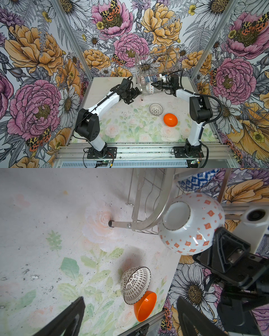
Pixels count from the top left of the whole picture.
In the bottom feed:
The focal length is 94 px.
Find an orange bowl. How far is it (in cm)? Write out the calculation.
Location: (145, 306)
Edges: (135, 316), (156, 295)
Size in pixels = sqrt((156 - 135)**2 + (316 - 295)**2) = 30 px
True size ~ 11.4 cm
Depth = focal length * true size / size in pixels = 94 * 11.4 / 30 = 35.7 cm
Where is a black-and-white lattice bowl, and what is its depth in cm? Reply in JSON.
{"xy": [135, 284], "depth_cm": 33.5}
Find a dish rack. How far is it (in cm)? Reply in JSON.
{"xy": [123, 223], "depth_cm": 18.6}
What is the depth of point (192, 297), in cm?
60.7
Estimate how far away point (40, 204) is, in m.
0.151
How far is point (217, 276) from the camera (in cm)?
21.7
